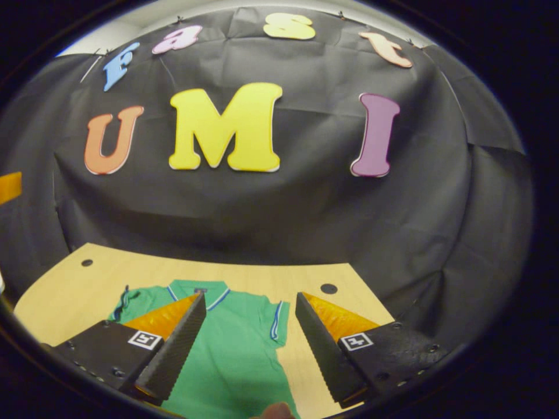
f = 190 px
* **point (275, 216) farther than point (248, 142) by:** 8.2 cm.
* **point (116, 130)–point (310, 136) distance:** 68.1 cm.
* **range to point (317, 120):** 47.8 cm.
